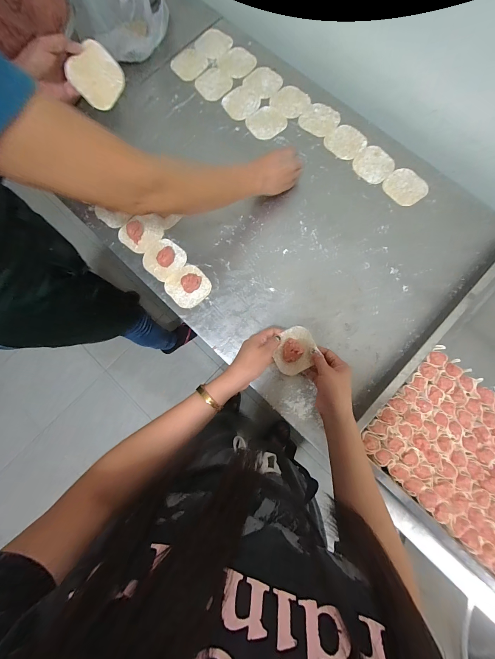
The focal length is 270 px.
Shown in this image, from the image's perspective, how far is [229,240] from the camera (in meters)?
0.55

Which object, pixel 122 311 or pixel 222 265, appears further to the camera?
pixel 122 311

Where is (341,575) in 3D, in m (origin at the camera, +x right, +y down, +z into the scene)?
(0.065, 0.170, 0.188)

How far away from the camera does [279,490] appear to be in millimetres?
350

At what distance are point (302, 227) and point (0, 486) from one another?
1672mm

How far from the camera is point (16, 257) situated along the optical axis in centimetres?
44.3

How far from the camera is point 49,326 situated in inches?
22.25

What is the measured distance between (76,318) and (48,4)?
58.5 cm

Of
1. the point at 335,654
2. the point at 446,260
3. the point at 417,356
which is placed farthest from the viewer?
the point at 446,260

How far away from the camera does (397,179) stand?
0.57m

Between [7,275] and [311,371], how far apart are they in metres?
0.54

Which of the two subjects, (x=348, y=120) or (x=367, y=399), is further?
(x=348, y=120)

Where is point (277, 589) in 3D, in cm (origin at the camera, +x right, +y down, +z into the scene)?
(1.8, 16.0, 16.8)

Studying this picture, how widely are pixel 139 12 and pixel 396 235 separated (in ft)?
2.54

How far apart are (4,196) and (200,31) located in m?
0.62

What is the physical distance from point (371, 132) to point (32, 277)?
75.7 cm

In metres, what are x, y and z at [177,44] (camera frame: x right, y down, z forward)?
(-0.171, -0.692, 0.642)

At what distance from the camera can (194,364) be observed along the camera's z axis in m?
1.41

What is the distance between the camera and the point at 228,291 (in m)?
0.53

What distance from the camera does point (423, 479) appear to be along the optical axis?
438 mm

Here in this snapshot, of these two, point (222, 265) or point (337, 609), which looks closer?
point (337, 609)

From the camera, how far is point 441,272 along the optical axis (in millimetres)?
529

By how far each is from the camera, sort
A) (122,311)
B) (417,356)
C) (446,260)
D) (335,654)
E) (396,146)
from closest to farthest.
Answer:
(335,654) < (417,356) < (446,260) < (396,146) < (122,311)
